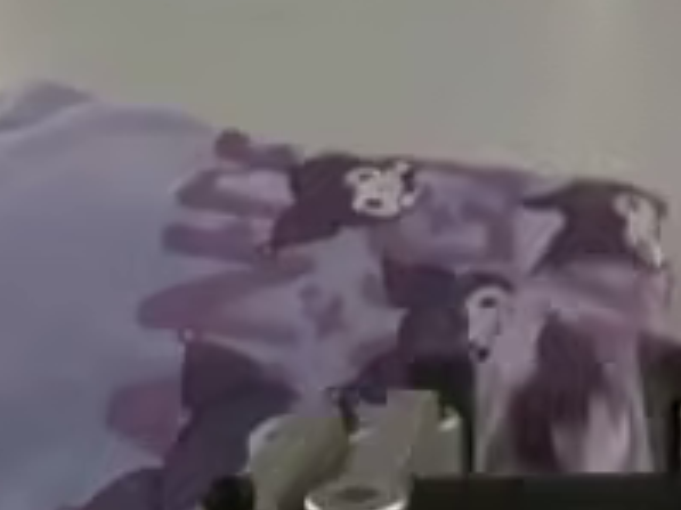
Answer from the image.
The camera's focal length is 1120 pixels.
The distance from the camera to pixel <278, 18> is 19 inches.
Between pixel <230, 53> and pixel <641, 124>, the nearer to the camera turns out to be pixel <641, 124>.
From the lens, pixel <162, 15> is about 20 inches away.
As far as I can tell, pixel <207, 59> is 19 inches from the camera.
The z-distance from the camera to pixel <586, 80> is 16 inches.
